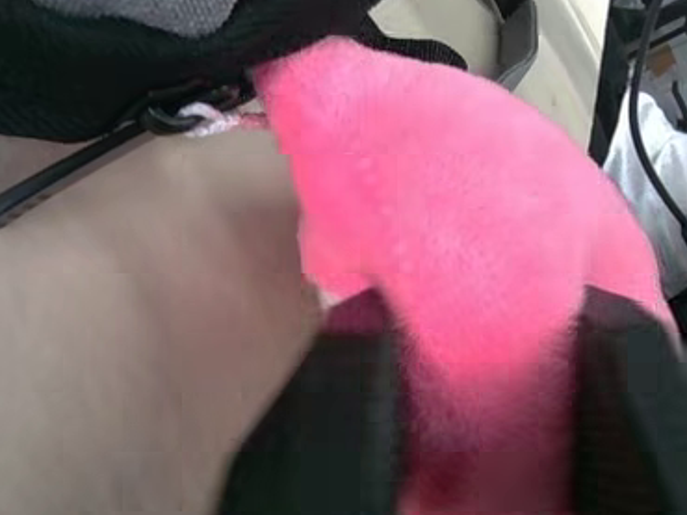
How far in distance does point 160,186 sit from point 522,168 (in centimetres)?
6.7

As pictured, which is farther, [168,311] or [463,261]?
[168,311]

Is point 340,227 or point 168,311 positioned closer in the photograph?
point 340,227

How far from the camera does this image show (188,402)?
12.0cm

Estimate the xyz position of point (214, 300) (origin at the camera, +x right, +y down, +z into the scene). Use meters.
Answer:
(-0.022, 0.007, 0.130)

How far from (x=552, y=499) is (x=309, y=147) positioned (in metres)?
0.051

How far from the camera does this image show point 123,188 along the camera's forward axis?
124mm

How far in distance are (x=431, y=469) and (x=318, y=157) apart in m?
0.040

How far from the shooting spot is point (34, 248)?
4.32 inches

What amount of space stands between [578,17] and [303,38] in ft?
1.165

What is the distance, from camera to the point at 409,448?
7.9 cm

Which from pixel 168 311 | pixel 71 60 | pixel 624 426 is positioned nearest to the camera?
pixel 624 426

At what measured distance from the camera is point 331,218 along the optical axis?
8.9cm

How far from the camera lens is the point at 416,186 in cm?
8.5

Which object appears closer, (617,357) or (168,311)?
(617,357)

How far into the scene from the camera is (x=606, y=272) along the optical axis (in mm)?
93

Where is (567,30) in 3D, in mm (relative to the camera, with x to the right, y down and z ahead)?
(115, -118, 367)

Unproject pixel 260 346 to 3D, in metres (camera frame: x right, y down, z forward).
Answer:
(-0.015, 0.016, 0.134)

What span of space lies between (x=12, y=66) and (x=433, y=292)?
0.174 feet

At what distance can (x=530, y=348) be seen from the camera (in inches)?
3.06

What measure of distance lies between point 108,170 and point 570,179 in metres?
0.074

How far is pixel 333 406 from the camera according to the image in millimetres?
65

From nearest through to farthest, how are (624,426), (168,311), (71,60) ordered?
(624,426) → (71,60) → (168,311)
